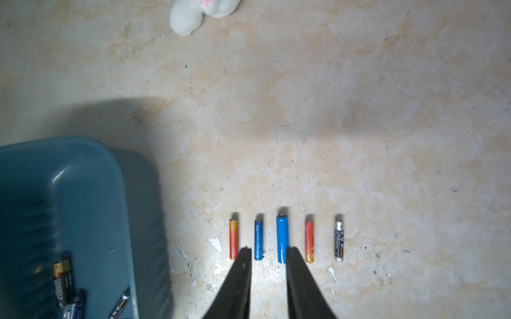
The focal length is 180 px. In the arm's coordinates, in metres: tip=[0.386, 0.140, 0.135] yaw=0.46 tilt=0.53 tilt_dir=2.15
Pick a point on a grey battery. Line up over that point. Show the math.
Grey battery: pixel (338, 229)
Going straight down, the gripper lands at: (267, 208)
Offset right in the image ≈ 0.081 m
Offset up in the image ≈ -0.020 m
Image right, in the arm's axes = (cos(yaw), sin(yaw)) = (cos(0.46), sin(0.46)) = (0.896, 0.444)
Image up, in the arm's axes = (-sin(yaw), cos(yaw)) = (-0.444, 0.896)
Move = offset right × image right + offset up × image up = 0.081 × (0.896, 0.444) + (-0.020) × (-0.444, 0.896) = (0.081, 0.018) m
Target = tip + move = (0.386, 0.140) + (0.081, 0.018) = (0.467, 0.158) m
Length of the move = √(0.081² + 0.018²) = 0.083 m
Lined up already (within 0.02 m)? 0.083 ≥ 0.02, so no
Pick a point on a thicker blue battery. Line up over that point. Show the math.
Thicker blue battery: pixel (283, 233)
Going straight down, the gripper lands at: (267, 208)
Offset right in the image ≈ 0.018 m
Offset up in the image ≈ -0.023 m
Image right, in the arm's axes = (cos(yaw), sin(yaw)) = (cos(0.46), sin(0.46)) = (0.896, 0.444)
Image up, in the arm's axes = (-sin(yaw), cos(yaw)) = (-0.444, 0.896)
Move = offset right × image right + offset up × image up = 0.018 × (0.896, 0.444) + (-0.023) × (-0.444, 0.896) = (0.026, -0.013) m
Target = tip + move = (0.386, 0.140) + (0.026, -0.013) = (0.412, 0.127) m
Length of the move = √(0.026² + (-0.013)²) = 0.029 m
Lined up already (within 0.02 m)? 0.029 ≥ 0.02, so no
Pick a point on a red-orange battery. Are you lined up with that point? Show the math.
Red-orange battery: pixel (309, 224)
Going straight down, the gripper lands at: (267, 208)
Offset right in the image ≈ 0.049 m
Offset up in the image ≈ -0.014 m
Image right, in the arm's axes = (cos(yaw), sin(yaw)) = (cos(0.46), sin(0.46)) = (0.896, 0.444)
Image up, in the arm's axes = (-sin(yaw), cos(yaw)) = (-0.444, 0.896)
Move = offset right × image right + offset up × image up = 0.049 × (0.896, 0.444) + (-0.014) × (-0.444, 0.896) = (0.050, 0.009) m
Target = tip + move = (0.386, 0.140) + (0.050, 0.009) = (0.436, 0.149) m
Length of the move = √(0.050² + 0.009²) = 0.051 m
Lined up (within 0.02 m)? 0.051 ≥ 0.02, so no
